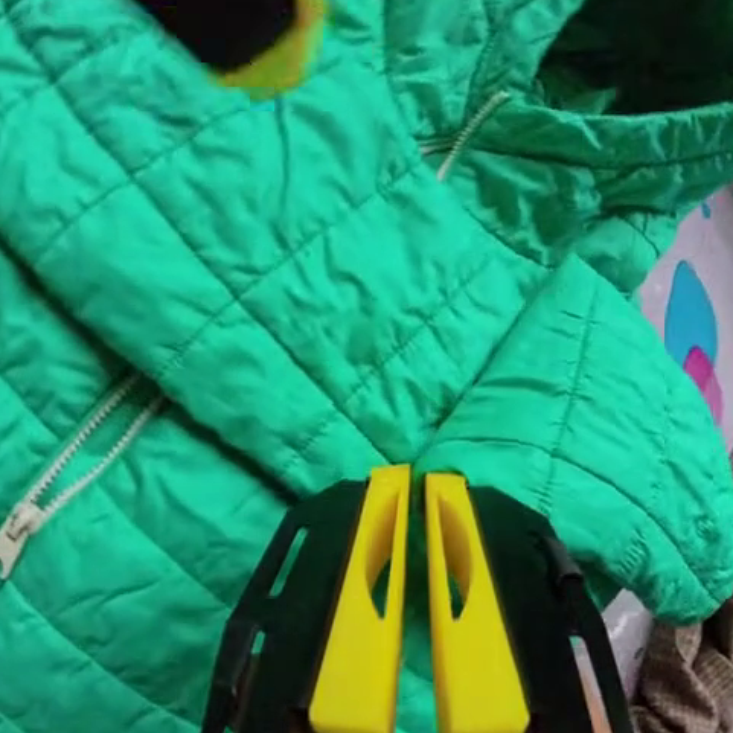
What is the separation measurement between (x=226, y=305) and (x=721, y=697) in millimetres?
479

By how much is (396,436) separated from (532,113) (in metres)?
0.150

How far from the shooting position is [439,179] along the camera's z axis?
0.188 metres

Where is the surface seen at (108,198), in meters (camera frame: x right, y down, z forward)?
(-0.081, -0.056, 0.121)

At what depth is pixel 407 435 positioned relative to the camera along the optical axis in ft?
0.495

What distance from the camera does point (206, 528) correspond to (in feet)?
0.422

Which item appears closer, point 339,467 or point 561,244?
point 339,467

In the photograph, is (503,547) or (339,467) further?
(339,467)

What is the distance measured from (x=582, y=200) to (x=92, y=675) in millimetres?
279

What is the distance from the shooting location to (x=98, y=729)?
0.333ft

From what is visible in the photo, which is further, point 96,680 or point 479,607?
point 96,680

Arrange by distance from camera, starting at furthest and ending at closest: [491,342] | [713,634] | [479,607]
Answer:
1. [713,634]
2. [491,342]
3. [479,607]

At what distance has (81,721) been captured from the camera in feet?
0.328

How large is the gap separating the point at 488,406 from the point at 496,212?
9.7cm

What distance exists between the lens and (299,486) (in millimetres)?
136

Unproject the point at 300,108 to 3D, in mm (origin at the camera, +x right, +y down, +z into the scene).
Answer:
(-25, -93, 143)

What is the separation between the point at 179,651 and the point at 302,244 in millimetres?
144

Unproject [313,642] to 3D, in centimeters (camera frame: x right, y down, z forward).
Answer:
(-1.0, 4.6, 6.2)

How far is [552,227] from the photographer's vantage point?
0.191 meters

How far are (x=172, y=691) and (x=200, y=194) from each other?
0.167m

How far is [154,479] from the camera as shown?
0.126 meters

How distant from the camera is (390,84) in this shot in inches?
6.62

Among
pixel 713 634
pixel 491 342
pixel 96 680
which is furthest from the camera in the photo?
pixel 713 634
